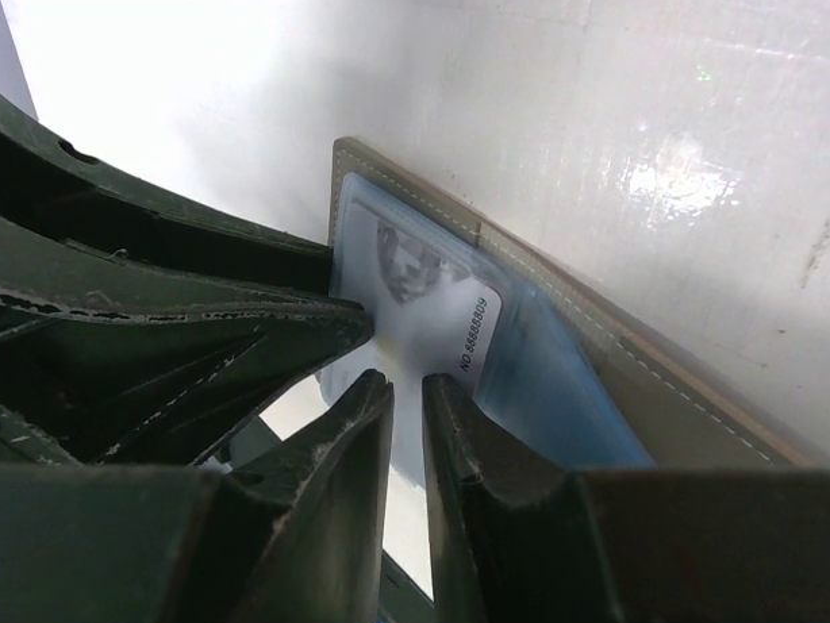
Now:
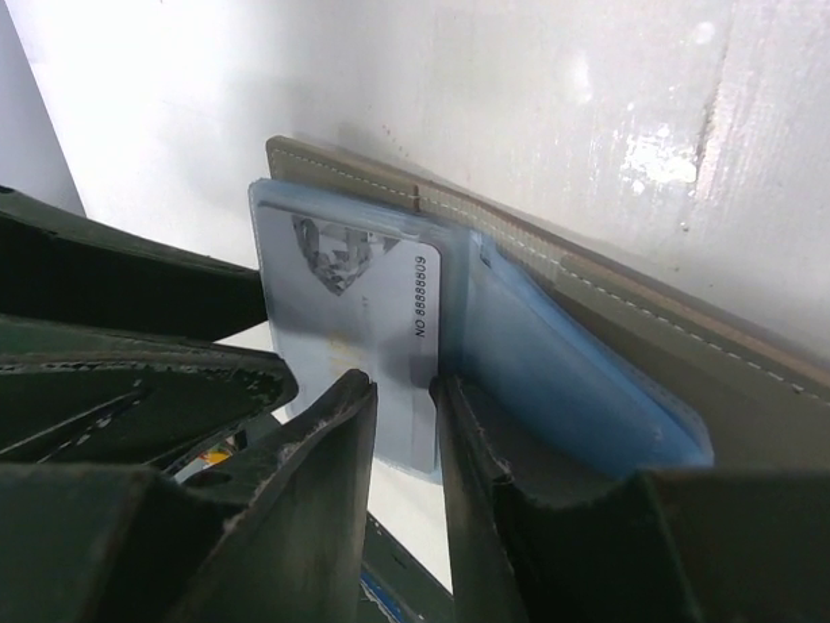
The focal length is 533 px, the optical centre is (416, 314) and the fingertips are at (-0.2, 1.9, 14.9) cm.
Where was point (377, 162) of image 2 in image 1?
[442, 192]
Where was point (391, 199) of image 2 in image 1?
[454, 229]
